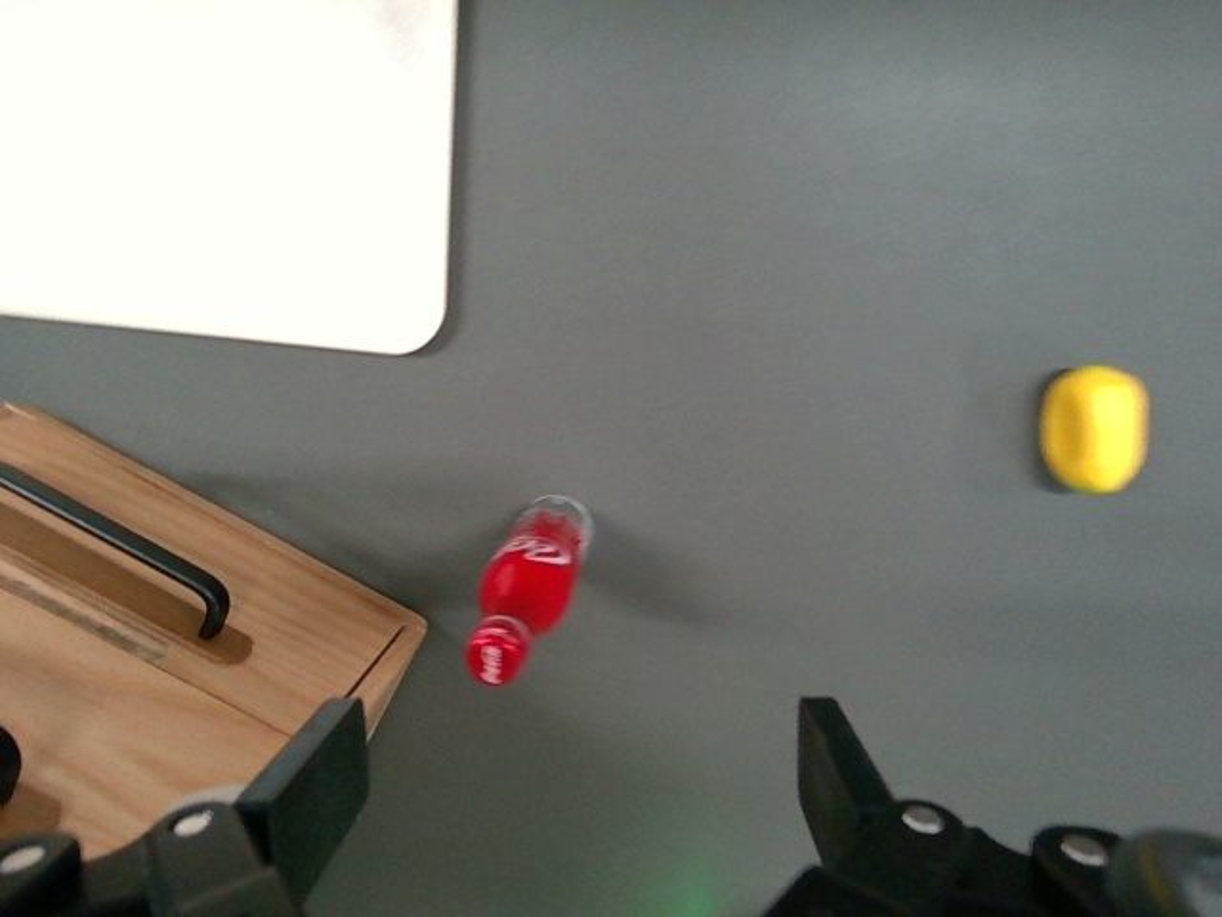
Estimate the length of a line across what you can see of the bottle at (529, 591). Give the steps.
True size ≈ 5.1 cm
Edge pixels: (486, 569), (566, 610)
Size in pixels = √((566 - 486)² + (610 - 569)²) = 90 px
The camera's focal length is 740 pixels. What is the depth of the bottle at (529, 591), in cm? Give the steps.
Depth = focal length · true size / size in pixels = 740 · 5.1 / 90 = 41.9 cm
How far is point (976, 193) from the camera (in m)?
0.46
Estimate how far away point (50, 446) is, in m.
0.50
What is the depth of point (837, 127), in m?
0.45
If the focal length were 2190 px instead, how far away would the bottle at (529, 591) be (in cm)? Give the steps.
Depth = focal length · true size / size in pixels = 2190 · 5.1 / 90 = 124.1 cm
